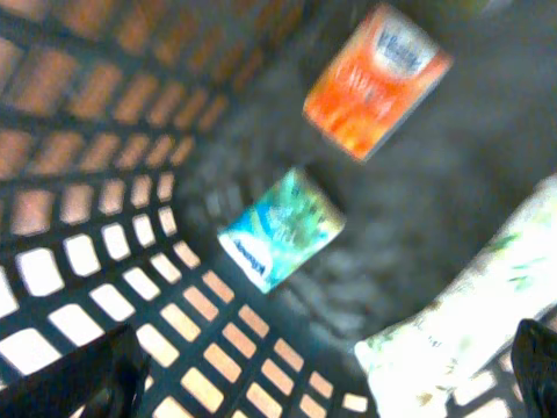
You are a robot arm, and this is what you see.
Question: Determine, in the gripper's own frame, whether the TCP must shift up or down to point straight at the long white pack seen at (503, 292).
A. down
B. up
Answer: A

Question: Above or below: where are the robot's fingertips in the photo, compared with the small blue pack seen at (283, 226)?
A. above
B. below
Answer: B

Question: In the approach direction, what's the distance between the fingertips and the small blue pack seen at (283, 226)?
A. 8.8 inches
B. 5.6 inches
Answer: B

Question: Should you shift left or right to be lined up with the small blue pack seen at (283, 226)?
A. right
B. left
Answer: B

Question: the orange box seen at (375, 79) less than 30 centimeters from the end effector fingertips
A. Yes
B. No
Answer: A

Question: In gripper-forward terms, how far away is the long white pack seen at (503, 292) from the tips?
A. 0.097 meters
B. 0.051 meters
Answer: A

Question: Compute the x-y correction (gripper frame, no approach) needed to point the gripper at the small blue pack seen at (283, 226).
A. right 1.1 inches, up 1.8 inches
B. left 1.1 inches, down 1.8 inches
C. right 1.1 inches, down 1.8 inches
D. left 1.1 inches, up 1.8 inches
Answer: B

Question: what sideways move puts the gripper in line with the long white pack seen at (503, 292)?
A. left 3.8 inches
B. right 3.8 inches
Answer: B

